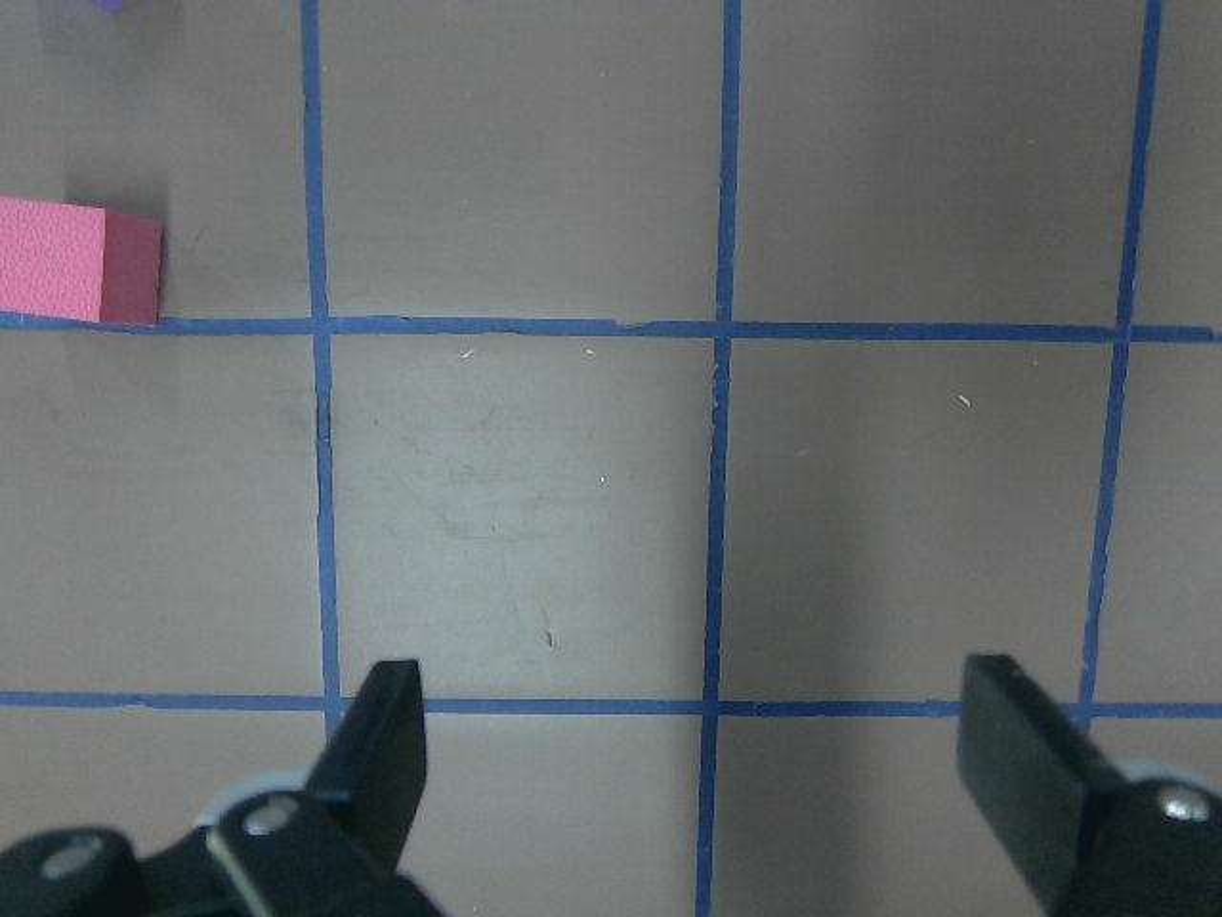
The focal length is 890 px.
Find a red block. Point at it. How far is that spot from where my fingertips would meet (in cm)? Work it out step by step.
Where the fingertips would meet: pixel (691, 672), depth ≈ 15.9 cm
Red block: pixel (75, 262), depth ≈ 46.5 cm
Ahead = object depth - fingertip depth = 46.5 - 15.9 = 30.6 cm
Right of the fingertips ≈ -30.0 cm
Down from the fingertips ≈ -14.0 cm
Straight-line distance = √(ahead² + right² + down²) = √(30.6² + (-30.0)² + (-14.0)²) = 45.1 cm
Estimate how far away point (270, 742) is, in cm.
57.0
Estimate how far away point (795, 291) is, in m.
0.53
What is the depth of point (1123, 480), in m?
0.55
